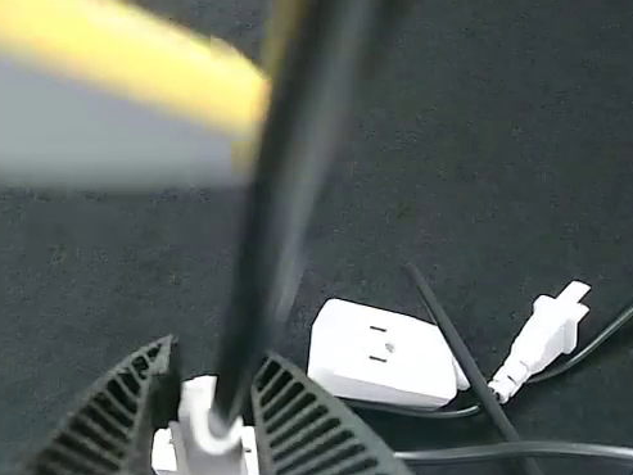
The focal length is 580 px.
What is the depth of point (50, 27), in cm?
8.0
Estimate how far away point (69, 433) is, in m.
0.093
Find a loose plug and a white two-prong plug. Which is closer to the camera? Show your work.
Loose plug: pixel (543, 336), depth ≈ 20.3 cm
White two-prong plug: pixel (206, 442), depth ≈ 11.3 cm
Comparison: 11.3 < 20.3
Closer to the camera: white two-prong plug
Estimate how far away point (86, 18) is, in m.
0.081
